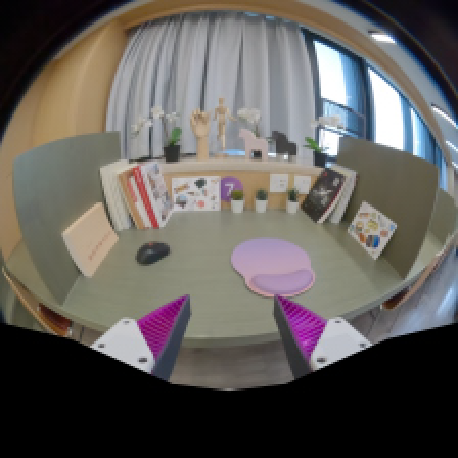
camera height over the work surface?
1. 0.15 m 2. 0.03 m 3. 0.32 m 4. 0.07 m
3.
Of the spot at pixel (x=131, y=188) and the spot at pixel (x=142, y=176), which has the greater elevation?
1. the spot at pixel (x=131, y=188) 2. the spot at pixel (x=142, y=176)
2.
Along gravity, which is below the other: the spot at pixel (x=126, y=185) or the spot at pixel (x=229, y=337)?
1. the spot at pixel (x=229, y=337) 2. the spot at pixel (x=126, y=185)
1.
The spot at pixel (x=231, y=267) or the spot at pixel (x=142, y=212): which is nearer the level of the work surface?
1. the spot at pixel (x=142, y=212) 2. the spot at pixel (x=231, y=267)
2.
